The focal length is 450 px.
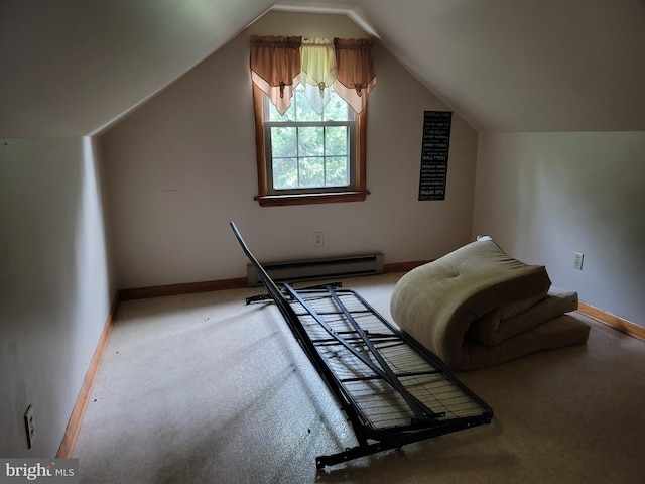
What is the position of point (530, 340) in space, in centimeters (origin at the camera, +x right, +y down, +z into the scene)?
(116, 55, 251)

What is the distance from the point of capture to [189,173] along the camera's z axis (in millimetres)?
3498

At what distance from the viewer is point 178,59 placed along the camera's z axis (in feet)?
7.89

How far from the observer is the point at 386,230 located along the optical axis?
4074 mm

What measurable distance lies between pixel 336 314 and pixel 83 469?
1777mm

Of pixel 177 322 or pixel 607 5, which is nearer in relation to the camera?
pixel 607 5

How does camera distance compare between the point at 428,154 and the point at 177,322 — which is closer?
the point at 177,322

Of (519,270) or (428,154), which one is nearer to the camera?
(519,270)

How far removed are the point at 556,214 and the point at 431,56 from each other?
1.48 meters

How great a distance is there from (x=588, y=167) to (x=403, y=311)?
1.61m

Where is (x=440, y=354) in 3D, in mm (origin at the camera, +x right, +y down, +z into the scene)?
(630, 597, 2387)

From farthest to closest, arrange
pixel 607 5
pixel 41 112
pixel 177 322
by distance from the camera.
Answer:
pixel 177 322 → pixel 607 5 → pixel 41 112

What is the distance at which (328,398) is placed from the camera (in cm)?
216

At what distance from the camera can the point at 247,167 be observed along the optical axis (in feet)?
11.9

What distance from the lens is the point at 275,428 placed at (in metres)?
1.95

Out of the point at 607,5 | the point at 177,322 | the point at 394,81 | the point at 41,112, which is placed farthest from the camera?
the point at 394,81

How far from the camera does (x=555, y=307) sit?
2.65 meters

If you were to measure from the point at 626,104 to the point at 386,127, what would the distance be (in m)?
1.81

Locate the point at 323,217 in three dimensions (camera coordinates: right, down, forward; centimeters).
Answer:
(0, -21, 388)

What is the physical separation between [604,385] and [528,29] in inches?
73.0

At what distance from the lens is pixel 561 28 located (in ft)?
7.15

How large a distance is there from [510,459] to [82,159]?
259cm

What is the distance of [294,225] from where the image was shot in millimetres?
3820
